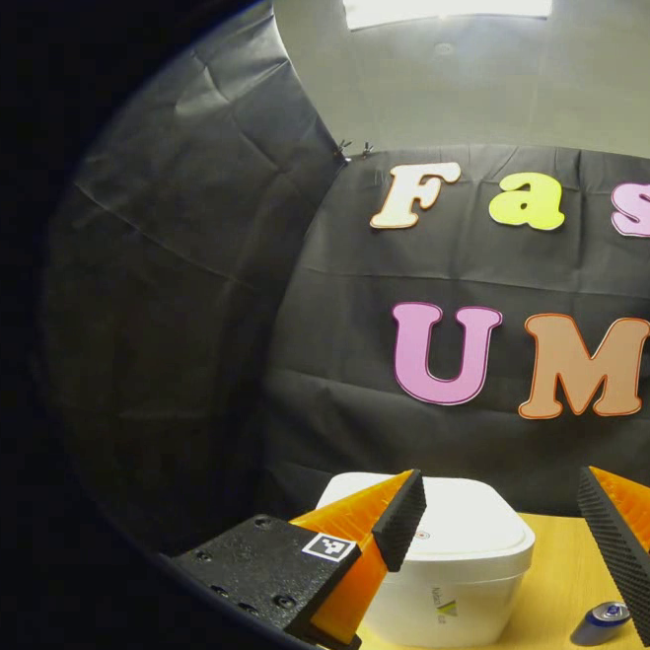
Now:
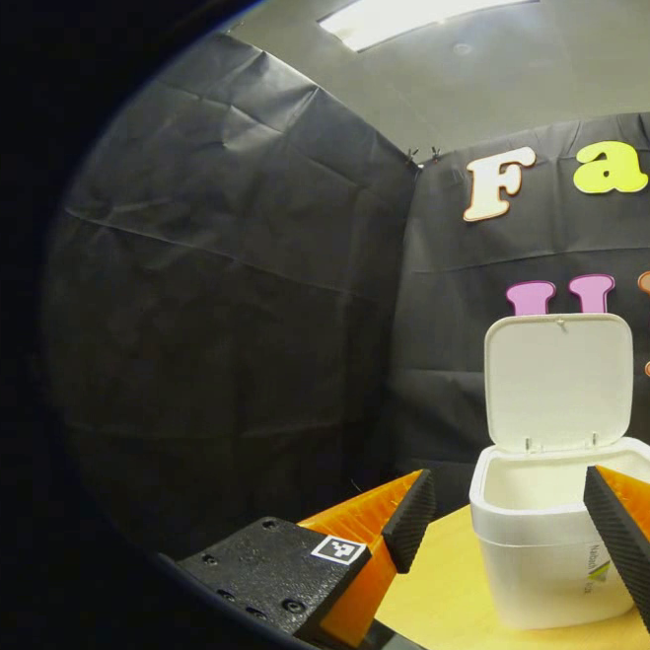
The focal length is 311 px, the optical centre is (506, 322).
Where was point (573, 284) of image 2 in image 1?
[460, 313]
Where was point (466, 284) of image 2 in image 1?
[355, 292]
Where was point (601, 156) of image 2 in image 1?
[524, 187]
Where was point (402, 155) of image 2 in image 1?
[334, 145]
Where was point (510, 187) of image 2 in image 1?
[424, 201]
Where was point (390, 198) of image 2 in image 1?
[304, 188]
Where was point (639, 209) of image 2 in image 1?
[546, 248]
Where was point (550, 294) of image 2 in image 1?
[436, 319]
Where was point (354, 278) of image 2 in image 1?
[246, 267]
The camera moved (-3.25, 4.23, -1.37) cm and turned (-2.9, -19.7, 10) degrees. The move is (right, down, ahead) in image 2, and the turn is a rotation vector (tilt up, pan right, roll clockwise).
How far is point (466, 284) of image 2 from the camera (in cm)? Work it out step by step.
Same point in image 1: (355, 292)
Lens distortion: too large to triangulate
Depth ≈ 91.3 cm
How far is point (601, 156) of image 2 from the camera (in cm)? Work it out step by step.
Same point in image 1: (524, 187)
Lens distortion: too large to triangulate
Depth ≈ 79.1 cm
